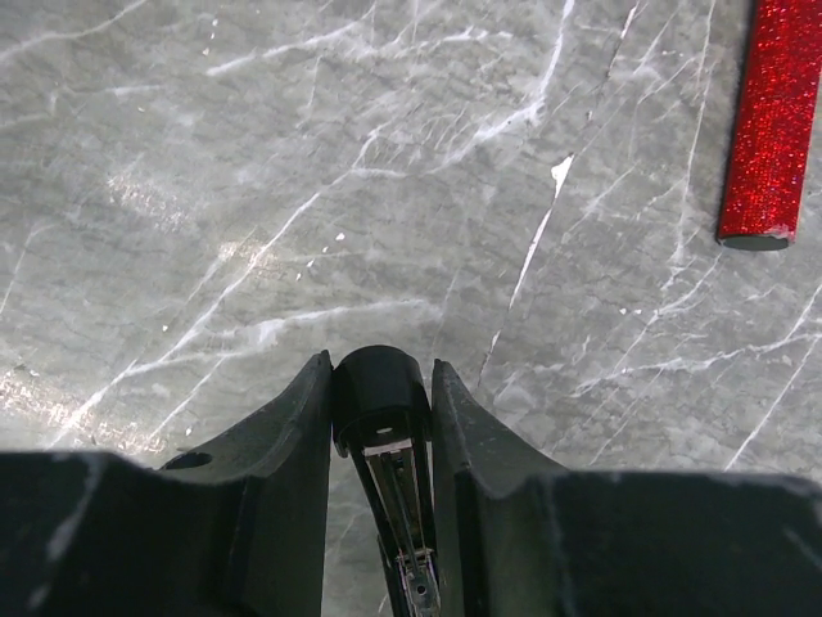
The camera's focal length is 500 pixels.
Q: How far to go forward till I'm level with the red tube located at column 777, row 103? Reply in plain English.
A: The gripper's remaining advance to be level with the red tube located at column 777, row 103 is 8.2 in.
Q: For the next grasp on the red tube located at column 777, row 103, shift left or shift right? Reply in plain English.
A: Horizontally, the red tube located at column 777, row 103 is offset from the gripper to the right.
